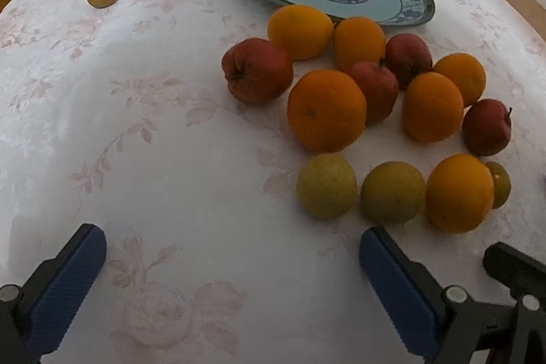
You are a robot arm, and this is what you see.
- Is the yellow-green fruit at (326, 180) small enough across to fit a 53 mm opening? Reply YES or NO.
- YES
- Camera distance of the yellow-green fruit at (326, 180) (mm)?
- 107 mm
